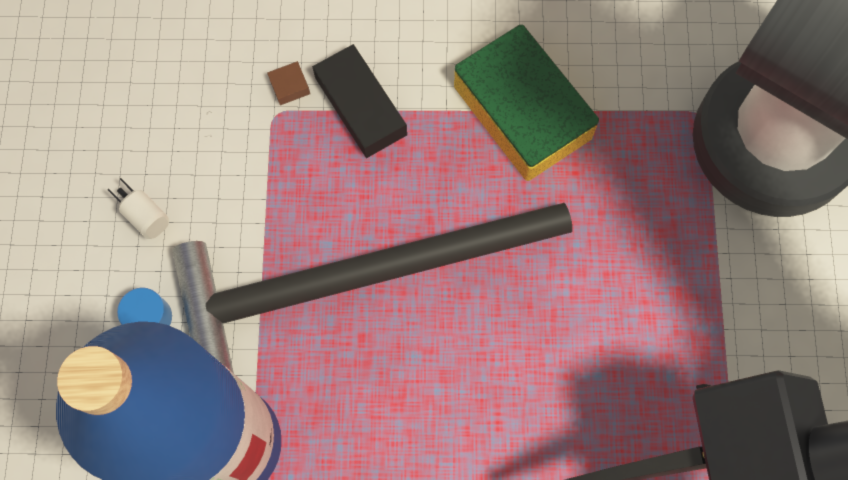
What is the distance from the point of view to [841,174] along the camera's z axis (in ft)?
2.573

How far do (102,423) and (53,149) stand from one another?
0.413 meters

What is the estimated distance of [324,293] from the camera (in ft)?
2.549

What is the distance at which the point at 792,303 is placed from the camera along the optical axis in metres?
0.791

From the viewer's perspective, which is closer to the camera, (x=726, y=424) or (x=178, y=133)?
(x=726, y=424)

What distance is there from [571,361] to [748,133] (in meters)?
0.224

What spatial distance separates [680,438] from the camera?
0.761m

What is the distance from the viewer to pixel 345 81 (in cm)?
82.3

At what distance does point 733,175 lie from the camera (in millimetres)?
785

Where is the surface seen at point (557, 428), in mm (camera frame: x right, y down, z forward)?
(102, 144, 764)

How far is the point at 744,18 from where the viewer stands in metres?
0.864

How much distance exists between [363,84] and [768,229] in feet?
1.144

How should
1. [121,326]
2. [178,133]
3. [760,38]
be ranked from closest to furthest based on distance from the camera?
[760,38]
[121,326]
[178,133]

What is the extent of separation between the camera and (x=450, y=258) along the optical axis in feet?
2.568

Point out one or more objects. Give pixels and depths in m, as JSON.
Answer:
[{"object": "block", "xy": [288, 83], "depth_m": 0.836}, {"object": "sponge", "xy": [525, 102], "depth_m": 0.801}]

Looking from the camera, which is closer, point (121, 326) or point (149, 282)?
point (121, 326)

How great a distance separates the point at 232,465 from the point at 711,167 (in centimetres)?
43.8

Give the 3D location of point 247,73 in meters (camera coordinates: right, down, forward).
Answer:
(-0.150, -0.142, 0.854)
